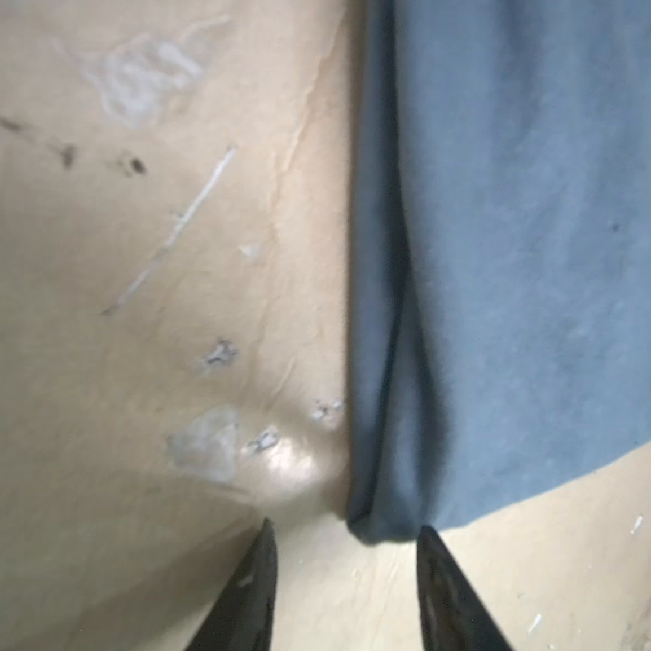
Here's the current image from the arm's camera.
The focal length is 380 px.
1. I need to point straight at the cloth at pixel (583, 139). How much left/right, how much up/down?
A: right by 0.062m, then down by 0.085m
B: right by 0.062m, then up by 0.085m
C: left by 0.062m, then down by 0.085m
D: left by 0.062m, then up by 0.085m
B
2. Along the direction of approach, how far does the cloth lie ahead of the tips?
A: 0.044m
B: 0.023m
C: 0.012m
A
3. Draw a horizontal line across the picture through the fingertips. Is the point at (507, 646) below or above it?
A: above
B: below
B
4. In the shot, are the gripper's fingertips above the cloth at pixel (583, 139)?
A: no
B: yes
A
